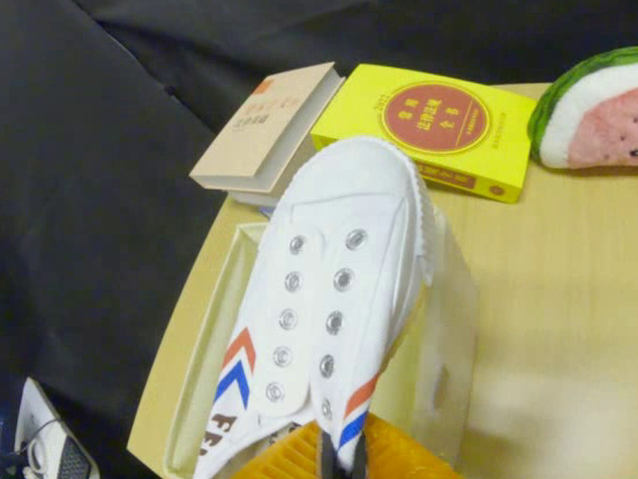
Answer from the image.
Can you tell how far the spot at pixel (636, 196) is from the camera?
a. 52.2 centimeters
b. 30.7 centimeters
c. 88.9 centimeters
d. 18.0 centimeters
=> b
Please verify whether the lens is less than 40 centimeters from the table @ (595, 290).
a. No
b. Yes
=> b
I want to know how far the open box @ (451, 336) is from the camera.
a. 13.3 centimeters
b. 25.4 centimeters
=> b
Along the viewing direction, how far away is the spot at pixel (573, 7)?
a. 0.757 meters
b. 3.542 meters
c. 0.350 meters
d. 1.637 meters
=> c
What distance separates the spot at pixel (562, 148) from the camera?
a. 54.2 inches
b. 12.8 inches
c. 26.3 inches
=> b
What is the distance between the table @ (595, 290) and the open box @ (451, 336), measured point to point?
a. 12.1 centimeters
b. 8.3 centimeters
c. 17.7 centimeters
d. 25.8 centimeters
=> c
